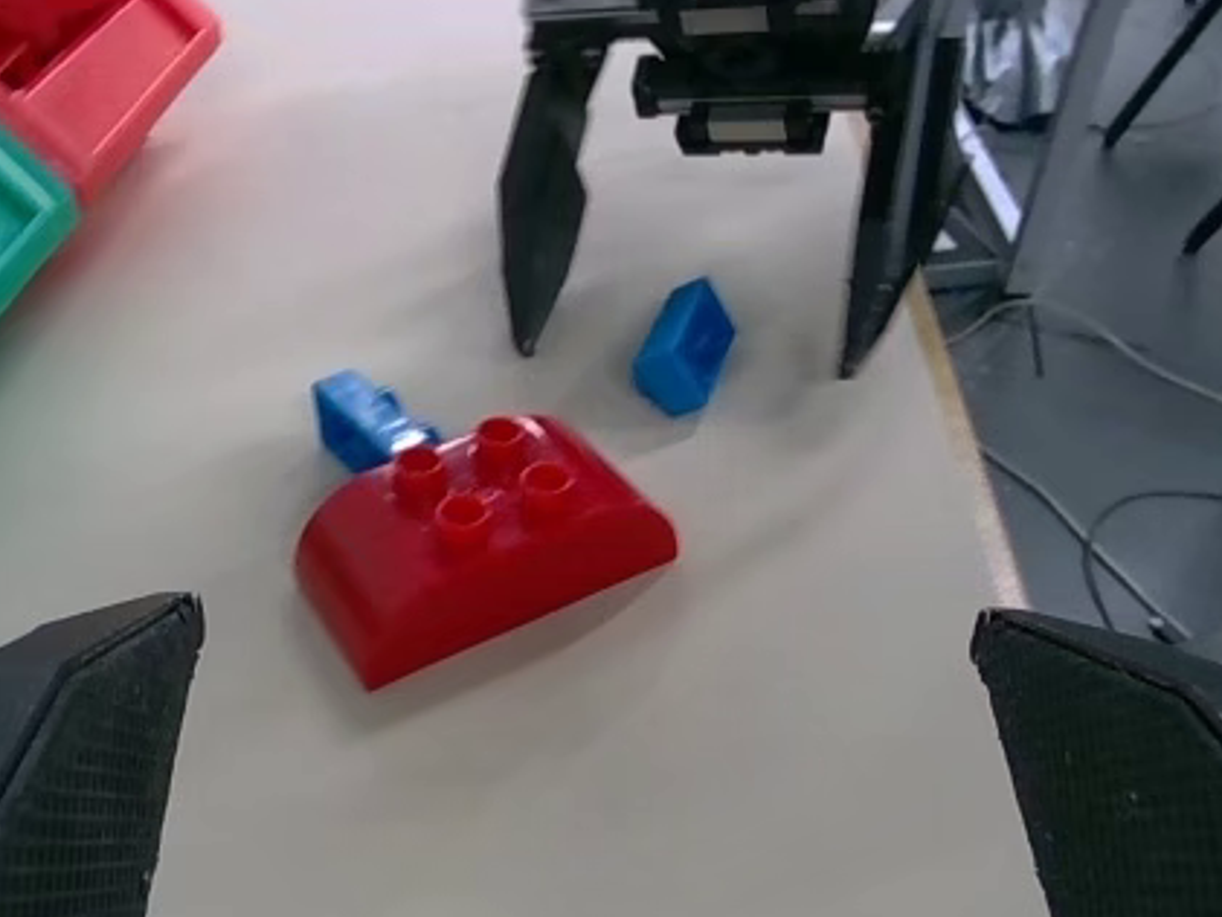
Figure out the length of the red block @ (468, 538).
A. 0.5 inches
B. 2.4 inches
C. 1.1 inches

B

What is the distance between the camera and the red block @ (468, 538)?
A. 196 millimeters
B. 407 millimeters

A

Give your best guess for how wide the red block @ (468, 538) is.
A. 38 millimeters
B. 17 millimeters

A

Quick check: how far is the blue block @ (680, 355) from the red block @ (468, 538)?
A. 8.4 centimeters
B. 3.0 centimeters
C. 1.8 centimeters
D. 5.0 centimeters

A

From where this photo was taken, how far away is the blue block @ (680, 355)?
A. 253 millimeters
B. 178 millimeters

A

